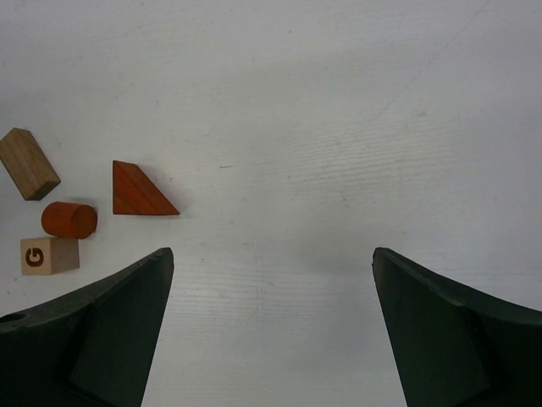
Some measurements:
Tell me the distance from the camera to the reddish-brown wooden wedge. Tell me briefly. -> 24.6 centimetres.
Tell me the distance from the camera to the pale wooden cube. Tell me briefly. -> 26.0 centimetres.
do i go right to grab the reddish-brown wooden wedge? -> No.
